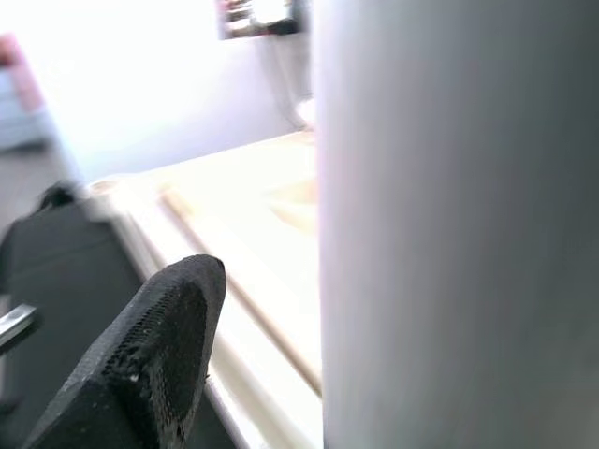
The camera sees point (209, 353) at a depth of 83 millimeters.
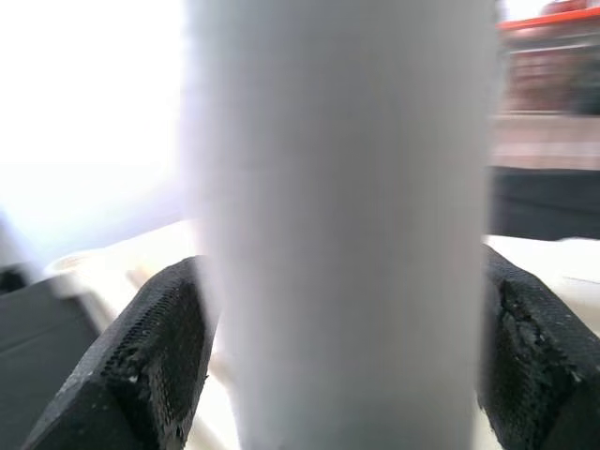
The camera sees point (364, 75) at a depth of 44 millimeters.
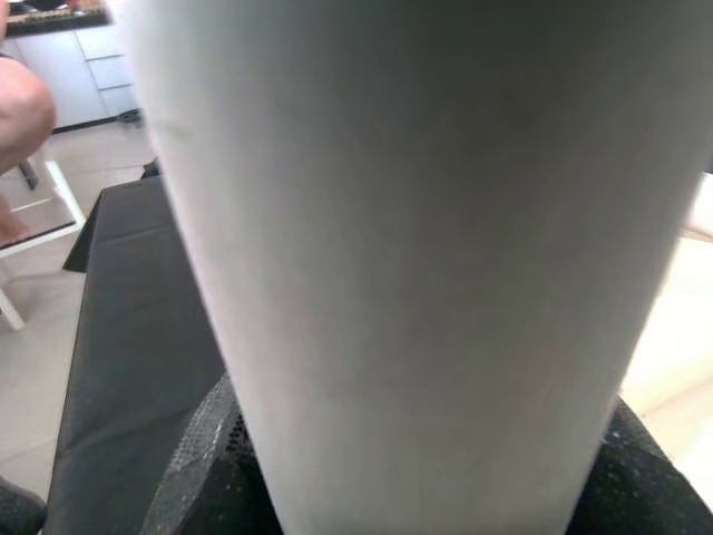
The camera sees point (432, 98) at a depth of 38 millimeters.
